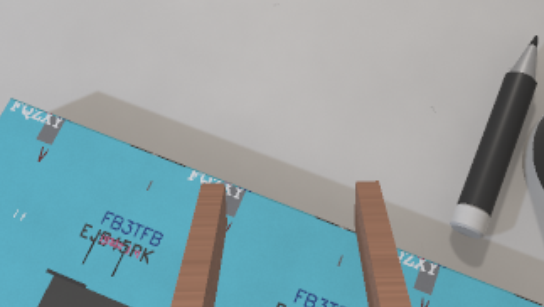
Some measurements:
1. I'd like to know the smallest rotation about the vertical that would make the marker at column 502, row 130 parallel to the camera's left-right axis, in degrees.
65 deg
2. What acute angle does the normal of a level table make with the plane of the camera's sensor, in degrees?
73 deg
